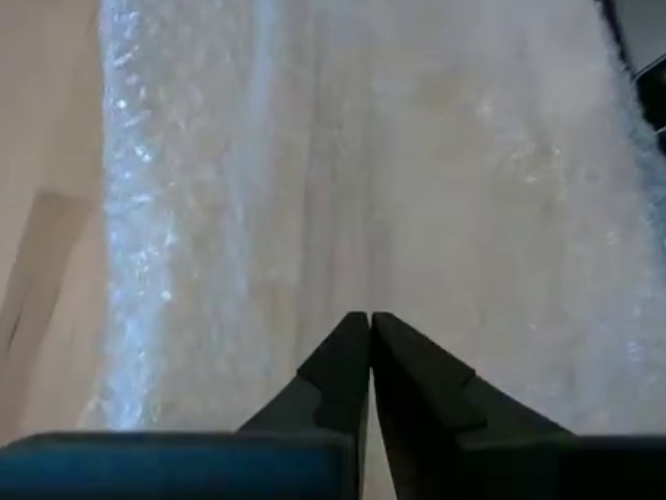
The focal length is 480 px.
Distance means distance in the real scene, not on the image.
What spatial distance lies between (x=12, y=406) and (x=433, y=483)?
13.6 centimetres

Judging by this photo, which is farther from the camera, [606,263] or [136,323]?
[606,263]

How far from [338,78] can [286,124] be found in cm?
4.0

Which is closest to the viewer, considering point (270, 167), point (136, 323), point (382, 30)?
point (136, 323)

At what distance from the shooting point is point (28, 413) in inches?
5.63

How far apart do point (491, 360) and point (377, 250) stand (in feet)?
0.218

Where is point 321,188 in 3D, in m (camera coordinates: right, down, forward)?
(-0.005, -0.026, 0.204)

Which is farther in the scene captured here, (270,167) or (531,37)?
(531,37)

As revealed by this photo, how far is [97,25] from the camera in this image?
19.7cm

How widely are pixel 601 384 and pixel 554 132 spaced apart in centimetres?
13.5

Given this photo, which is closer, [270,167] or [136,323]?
[136,323]

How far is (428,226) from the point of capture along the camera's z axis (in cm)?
21.4

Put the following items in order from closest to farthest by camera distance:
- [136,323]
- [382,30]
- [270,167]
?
[136,323]
[270,167]
[382,30]

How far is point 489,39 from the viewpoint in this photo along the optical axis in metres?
0.276

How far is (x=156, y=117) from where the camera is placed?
0.190 m

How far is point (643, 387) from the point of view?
8.67 inches

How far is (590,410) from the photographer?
8.16 inches

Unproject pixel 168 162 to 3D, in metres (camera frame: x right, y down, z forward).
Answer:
(-0.064, -0.034, 0.185)

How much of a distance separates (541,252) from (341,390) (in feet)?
0.624

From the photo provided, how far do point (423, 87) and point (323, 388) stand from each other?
0.687 feet

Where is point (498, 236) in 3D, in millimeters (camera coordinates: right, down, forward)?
(78, -6, 225)

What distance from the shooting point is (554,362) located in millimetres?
210

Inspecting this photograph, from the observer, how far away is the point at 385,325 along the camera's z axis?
0.315ft
